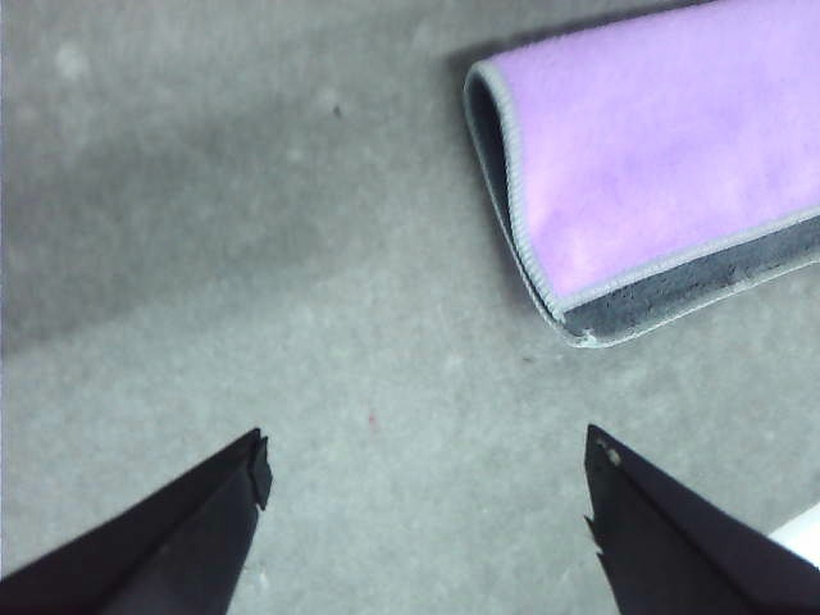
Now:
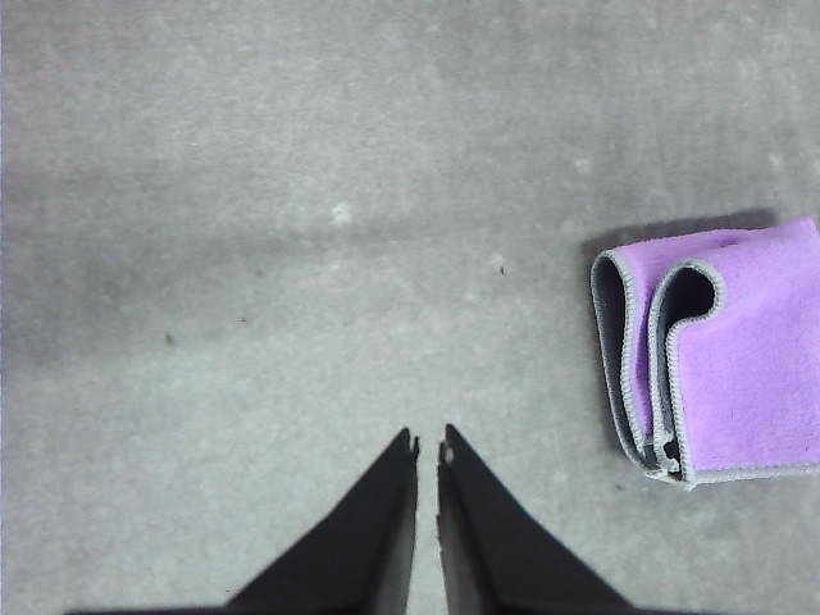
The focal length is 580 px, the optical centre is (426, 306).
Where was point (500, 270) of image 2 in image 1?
[334, 112]
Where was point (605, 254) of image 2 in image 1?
[478, 68]
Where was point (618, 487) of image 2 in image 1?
[526, 360]
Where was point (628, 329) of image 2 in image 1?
[512, 169]
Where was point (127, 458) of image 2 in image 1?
out of view
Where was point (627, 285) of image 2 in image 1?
[505, 110]
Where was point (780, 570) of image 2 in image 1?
[727, 416]
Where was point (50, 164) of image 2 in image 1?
out of view
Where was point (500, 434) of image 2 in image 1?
[368, 326]
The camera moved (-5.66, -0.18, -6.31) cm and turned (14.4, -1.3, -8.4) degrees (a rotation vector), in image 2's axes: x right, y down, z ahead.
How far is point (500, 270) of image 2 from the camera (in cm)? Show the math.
Same point in image 1: (334, 112)
Lens distortion: small
With the camera's turn undone = (334, 112) rotated by (-14.4, 1.3, 8.4) degrees = (369, 255)
Disparity in x = 369 - 500 = -131 px
Pixels from centre = 369 - 426 = -57 px
Depth = (focal length × move right - pixels from centre × move ahead) / disparity = (580 × (-5.66) - (-57) × (-6.31)) / (-131) = (-3282.8 - 359.67) / (-131) = -3642.47 / (-131) = 27.8 cm
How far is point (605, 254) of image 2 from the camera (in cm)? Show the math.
Same point in image 1: (478, 68)
Lens distortion: small
With the camera's turn undone = (478, 68) rotated by (-14.4, 1.3, 8.4) degrees = (509, 235)
Disparity in x = 509 - 605 = -96 px
Pixels from centre = 509 - 426 = 83 px
Depth = (focal length × move right - pixels from centre × move ahead) / disparity = (580 × (-5.66) - 83 × (-6.31)) / (-96) = (-3282.8 - (-523.73)) / (-96) = -2759.07 / (-96) = 28.7 cm
